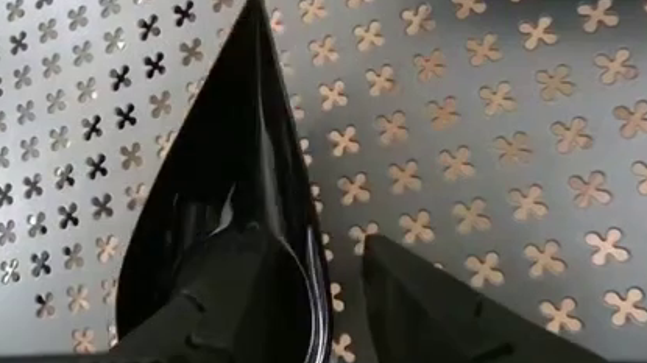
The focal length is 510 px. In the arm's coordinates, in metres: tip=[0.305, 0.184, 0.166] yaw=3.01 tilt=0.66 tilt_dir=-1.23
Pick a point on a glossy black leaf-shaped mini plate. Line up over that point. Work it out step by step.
Glossy black leaf-shaped mini plate: at (233, 209)
Where the gripper would land: (338, 258)
Error right in the image ≈ -0.018 m
Error up in the image ≈ 0.010 m
Image right, in the arm's axes = (cos(yaw), sin(yaw)) = (cos(3.01), sin(3.01)) = (-0.991, 0.131)
Image up, in the arm's axes = (-sin(yaw), cos(yaw)) = (-0.131, -0.991)
Move = error right × image right + error up × image up = -0.018 × (-0.991, 0.131) + 0.010 × (-0.131, -0.991) = (0.017, -0.012) m
Target = tip + move = (0.305, 0.184) + (0.017, -0.012) = (0.322, 0.172) m
Length of the move = √(0.017² + (-0.012)²) = 0.021 m
Lined up already (within 0.02 m)? 0.021 ≥ 0.02, so no
